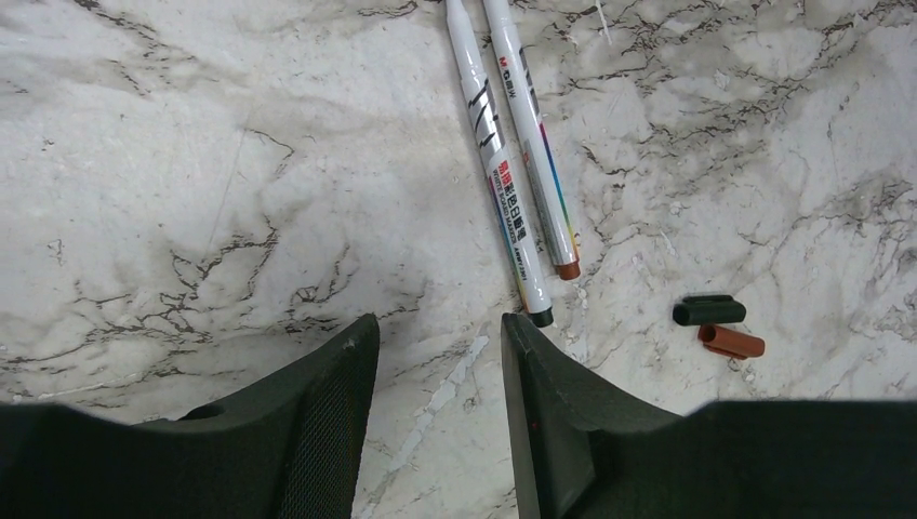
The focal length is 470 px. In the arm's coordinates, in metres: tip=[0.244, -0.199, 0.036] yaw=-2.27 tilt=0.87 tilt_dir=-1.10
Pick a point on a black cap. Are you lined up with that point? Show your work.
Black cap: at (699, 310)
Going straight down, the gripper lands at: (411, 308)
Gap right in the image: about 0.145 m
Gap up in the image: about -0.013 m
Image right, in the arm's axes = (cos(yaw), sin(yaw)) = (cos(-2.27), sin(-2.27)) = (-0.644, -0.765)
Image up, in the arm's axes = (-sin(yaw), cos(yaw)) = (0.765, -0.644)
Move = gap right * image right + gap up * image up = 0.145 * (-0.644, -0.765) + (-0.013) * (0.765, -0.644) = (-0.103, -0.103) m
Target = tip + move = (0.244, -0.199) + (-0.103, -0.103) = (0.141, -0.302) m
Length of the move = sqrt((-0.103)^2 + (-0.103)^2) = 0.146 m
Lined up (within 0.02 m)? 0.146 >= 0.02, so no
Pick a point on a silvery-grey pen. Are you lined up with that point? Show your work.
Silvery-grey pen: at (476, 87)
Going straight down, the gripper lands at: (411, 308)
Gap right in the image: about 0.023 m
Gap up in the image: about 0.080 m
Image right, in the arm's axes = (cos(yaw), sin(yaw)) = (cos(-2.27), sin(-2.27)) = (-0.644, -0.765)
Image up, in the arm's axes = (-sin(yaw), cos(yaw)) = (0.765, -0.644)
Move = gap right * image right + gap up * image up = 0.023 * (-0.644, -0.765) + 0.080 * (0.765, -0.644) = (0.046, -0.069) m
Target = tip + move = (0.244, -0.199) + (0.046, -0.069) = (0.290, -0.268) m
Length of the move = sqrt(0.046^2 + (-0.069)^2) = 0.083 m
Lined up (within 0.02 m)? 0.083 >= 0.02, so no
